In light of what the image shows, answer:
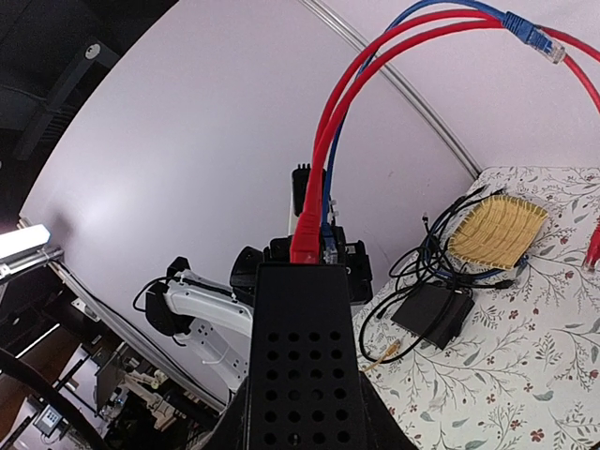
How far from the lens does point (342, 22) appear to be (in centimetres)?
72.3

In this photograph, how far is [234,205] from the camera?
2.596ft

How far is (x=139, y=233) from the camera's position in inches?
30.66

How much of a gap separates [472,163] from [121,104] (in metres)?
0.975

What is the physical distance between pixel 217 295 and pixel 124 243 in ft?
1.627

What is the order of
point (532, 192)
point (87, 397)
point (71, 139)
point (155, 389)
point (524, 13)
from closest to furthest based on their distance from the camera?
point (524, 13)
point (532, 192)
point (71, 139)
point (155, 389)
point (87, 397)

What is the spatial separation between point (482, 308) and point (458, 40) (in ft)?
1.607

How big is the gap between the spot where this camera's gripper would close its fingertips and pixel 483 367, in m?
0.413

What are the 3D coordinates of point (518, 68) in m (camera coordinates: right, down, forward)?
(0.377, -0.268, 0.421)

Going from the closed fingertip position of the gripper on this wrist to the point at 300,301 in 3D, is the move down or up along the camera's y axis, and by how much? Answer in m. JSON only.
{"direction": "up", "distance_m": 0.030}

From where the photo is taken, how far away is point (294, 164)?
2.588 feet

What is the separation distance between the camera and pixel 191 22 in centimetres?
70.2

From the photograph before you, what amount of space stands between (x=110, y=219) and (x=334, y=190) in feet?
2.000

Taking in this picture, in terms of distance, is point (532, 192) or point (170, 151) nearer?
point (532, 192)

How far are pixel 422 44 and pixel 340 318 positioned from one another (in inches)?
27.43

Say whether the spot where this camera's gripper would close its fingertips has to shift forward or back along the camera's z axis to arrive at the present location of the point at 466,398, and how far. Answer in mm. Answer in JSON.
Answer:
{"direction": "forward", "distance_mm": 265}

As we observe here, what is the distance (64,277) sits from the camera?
75.2cm

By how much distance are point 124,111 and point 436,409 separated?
94.0 cm

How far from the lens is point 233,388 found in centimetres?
57.9

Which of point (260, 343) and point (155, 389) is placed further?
point (155, 389)

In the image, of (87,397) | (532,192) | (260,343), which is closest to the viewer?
(260,343)

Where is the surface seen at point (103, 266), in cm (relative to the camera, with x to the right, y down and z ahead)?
(-56.1, 12.2, 78.2)

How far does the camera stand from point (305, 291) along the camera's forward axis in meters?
0.091

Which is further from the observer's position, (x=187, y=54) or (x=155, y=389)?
(x=155, y=389)

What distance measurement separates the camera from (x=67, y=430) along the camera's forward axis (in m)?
2.170

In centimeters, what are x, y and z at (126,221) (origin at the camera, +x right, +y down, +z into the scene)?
(-47.1, -0.5, 77.1)

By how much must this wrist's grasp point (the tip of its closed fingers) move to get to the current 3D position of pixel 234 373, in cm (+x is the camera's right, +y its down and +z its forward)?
(-13.0, 23.7, 46.9)
